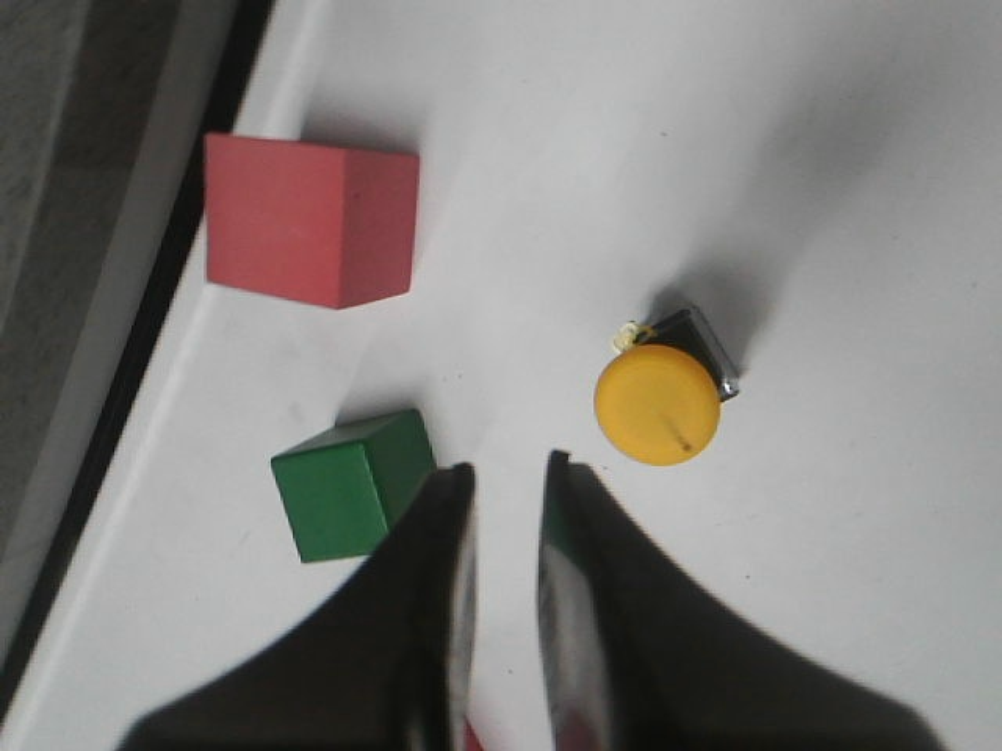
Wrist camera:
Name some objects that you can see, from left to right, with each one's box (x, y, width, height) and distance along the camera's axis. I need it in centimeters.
red object: [205, 133, 215, 175], 27.6 cm
green cube: [271, 410, 164, 152], 30.9 cm
orange round object: [595, 344, 125, 122], 22.9 cm

